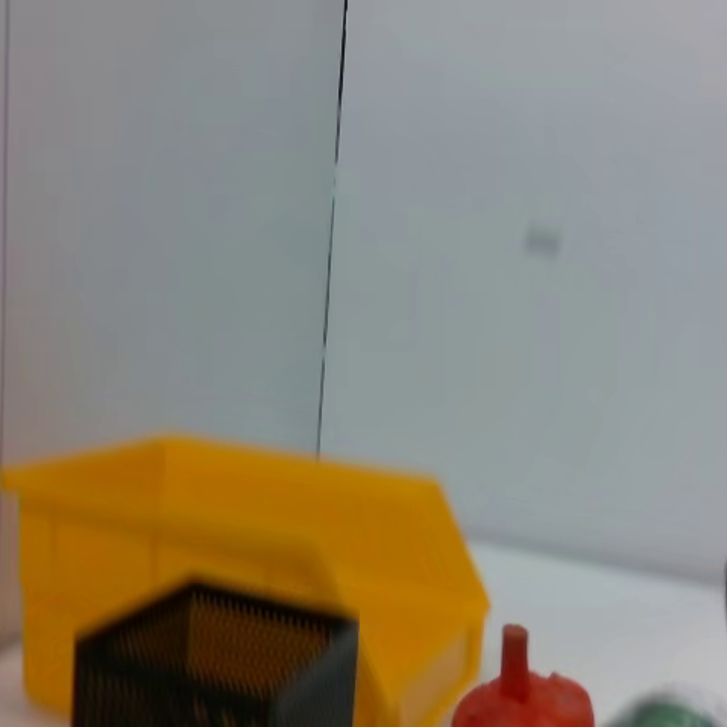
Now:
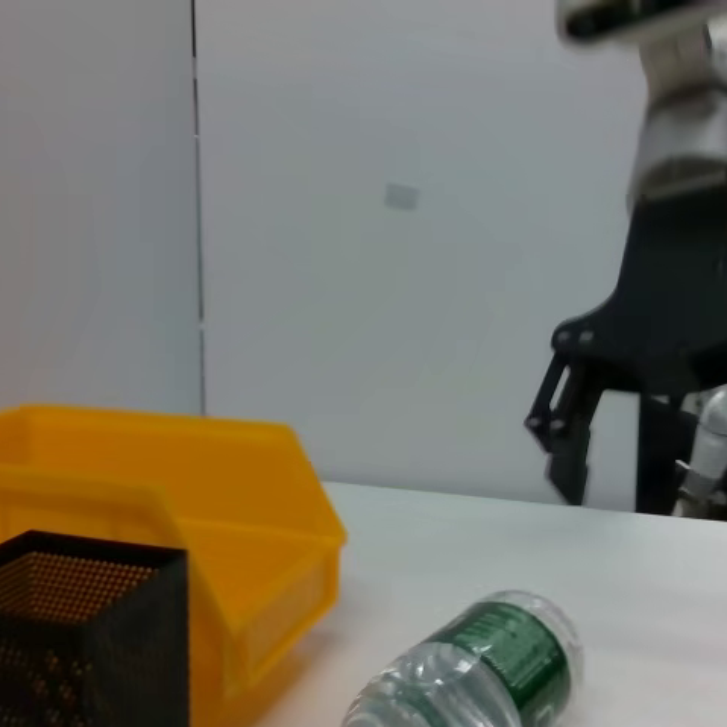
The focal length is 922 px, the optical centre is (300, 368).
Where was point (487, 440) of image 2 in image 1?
[619, 507]
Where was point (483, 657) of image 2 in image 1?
out of view
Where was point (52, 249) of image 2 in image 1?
[193, 281]
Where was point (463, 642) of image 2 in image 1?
out of view
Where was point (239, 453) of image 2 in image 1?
[382, 506]
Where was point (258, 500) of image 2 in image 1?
[399, 557]
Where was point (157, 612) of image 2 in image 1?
[331, 682]
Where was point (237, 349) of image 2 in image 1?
[358, 391]
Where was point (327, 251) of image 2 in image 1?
[460, 297]
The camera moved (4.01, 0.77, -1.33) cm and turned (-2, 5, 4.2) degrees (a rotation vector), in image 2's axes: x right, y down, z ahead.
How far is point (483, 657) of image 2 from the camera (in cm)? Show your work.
In image 1: out of view, so can't triangulate
Depth ≈ 37.6 cm
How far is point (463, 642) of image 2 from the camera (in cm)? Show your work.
In image 1: out of view, so can't triangulate
Depth ≈ 38.4 cm
